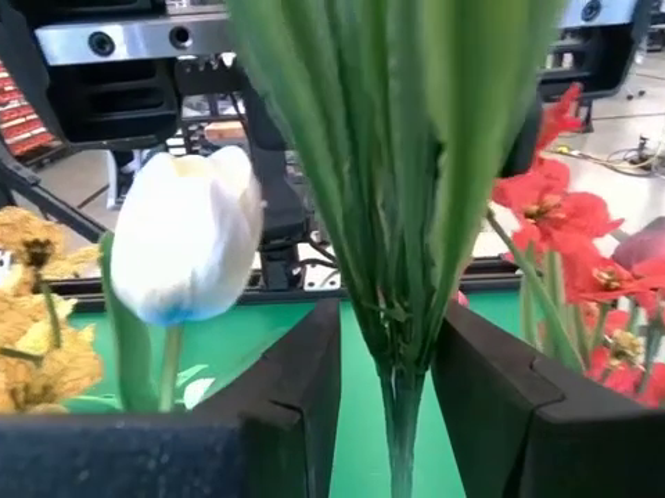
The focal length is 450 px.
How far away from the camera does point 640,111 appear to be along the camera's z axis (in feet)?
13.603

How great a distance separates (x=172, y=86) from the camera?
12.5 cm

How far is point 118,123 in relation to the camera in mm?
128

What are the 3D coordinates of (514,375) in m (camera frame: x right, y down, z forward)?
(0.027, 0.019, 0.067)

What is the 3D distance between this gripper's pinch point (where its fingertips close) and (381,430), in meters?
0.364

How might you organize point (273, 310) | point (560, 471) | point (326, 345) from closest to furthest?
point (560, 471) < point (326, 345) < point (273, 310)

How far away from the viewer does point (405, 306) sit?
3.31 inches

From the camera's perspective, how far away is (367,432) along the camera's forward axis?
43.4cm

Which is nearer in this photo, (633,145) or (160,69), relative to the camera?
(160,69)

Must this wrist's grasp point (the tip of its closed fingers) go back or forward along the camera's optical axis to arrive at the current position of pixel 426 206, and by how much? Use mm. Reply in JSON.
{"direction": "back", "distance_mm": 34}

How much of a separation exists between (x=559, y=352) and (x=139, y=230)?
0.128 m

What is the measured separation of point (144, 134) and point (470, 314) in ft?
0.335

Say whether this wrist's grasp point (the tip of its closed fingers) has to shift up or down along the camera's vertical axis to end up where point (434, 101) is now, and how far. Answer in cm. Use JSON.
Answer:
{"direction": "up", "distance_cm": 4.0}

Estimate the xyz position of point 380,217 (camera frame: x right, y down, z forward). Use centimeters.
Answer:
(0.8, -0.5, 7.8)

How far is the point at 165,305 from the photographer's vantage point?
0.111 metres

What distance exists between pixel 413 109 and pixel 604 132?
4.736 m

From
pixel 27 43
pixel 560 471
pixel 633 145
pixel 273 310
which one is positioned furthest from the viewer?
pixel 633 145

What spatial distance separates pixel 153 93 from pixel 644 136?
4.433 meters

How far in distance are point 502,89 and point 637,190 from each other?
356.7 centimetres

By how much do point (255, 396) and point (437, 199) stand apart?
0.042 m

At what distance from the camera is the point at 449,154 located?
70mm

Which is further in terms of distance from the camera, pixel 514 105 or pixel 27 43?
pixel 27 43

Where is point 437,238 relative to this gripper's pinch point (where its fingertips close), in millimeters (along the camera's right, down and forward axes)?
(7, -20, -32)

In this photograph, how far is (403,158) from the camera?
0.072m

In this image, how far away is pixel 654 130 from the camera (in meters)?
3.677

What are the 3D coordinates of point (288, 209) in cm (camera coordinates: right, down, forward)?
(-5.4, -4.9, 56.2)

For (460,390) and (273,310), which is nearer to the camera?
(460,390)
